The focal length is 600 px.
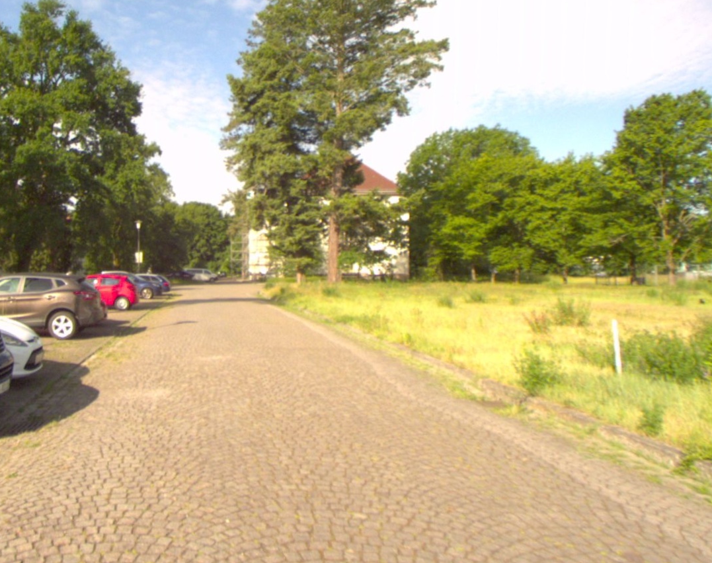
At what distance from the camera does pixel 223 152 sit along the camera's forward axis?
49.7 metres

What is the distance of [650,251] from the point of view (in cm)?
4153

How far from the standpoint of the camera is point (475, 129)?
7188 cm

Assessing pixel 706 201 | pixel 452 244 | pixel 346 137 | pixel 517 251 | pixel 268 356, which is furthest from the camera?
pixel 452 244

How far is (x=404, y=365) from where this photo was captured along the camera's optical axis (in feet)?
38.0

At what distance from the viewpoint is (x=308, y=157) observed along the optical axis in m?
45.0

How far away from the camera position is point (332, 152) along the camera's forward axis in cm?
4282

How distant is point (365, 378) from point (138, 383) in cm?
350

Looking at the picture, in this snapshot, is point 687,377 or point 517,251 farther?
point 517,251

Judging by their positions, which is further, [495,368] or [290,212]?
[290,212]

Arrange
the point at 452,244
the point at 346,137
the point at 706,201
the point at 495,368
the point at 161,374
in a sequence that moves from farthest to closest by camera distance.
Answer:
the point at 452,244, the point at 346,137, the point at 706,201, the point at 495,368, the point at 161,374

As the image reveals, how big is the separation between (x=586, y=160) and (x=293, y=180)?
2171 centimetres

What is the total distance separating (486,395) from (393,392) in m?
1.23

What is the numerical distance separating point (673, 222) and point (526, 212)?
10.8 meters

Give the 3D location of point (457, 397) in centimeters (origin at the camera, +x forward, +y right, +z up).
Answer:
(898, 127, -160)

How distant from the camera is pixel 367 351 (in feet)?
43.5

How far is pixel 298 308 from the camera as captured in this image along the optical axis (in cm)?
2548

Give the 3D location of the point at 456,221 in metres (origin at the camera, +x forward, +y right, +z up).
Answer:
(52.56, 7.40, 4.84)

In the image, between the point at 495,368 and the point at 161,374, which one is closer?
the point at 161,374

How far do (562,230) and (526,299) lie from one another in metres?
20.5

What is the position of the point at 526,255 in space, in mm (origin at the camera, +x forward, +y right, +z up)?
(52890, 12657, 2089)

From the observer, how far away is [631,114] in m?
40.7

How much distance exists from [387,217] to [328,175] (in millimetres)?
7820
